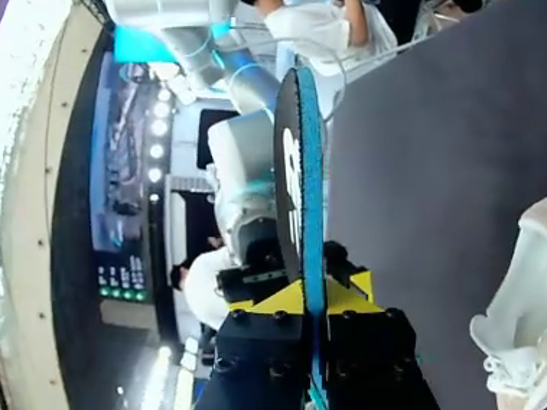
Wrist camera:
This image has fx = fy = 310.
(1) Is the point at column 458, row 403 more remote from the camera than the point at column 160, row 129? (yes/no)
Solution: No.
(2) Depth estimate for the point at column 176, row 309, please. Answer in m. Roughly is fine. Just the number.
Solution: 5.9
(3) Next: depth of the point at column 57, row 158 minus depth of the point at column 540, row 19. Answer in m. Roughly is fine. Just the number.
Solution: 4.3
(4) Report the depth value at the point at column 178, row 202. Answer in m. Roughly is fine. Just the number.
Solution: 5.9
(5) How far does the point at column 458, row 403 sit from the point at column 160, row 129 in m? Roughly is fine. Just the number.
Solution: 6.0
(6) Please report the distance between the lens and the point at column 108, row 41. Answer in m. Roughly is fine. Just the number.
Solution: 5.1
(7) Estimate how far the point at column 540, row 19 lies from the point at column 57, row 158 in the physical scene. Answer in m. Roughly is fine. Just the number.
Solution: 6.2
(8) Measure the straight-line distance from the point at column 176, row 309 to the point at column 178, row 202. Answer in m. Roughly is fine. Just the number.
Solution: 2.2
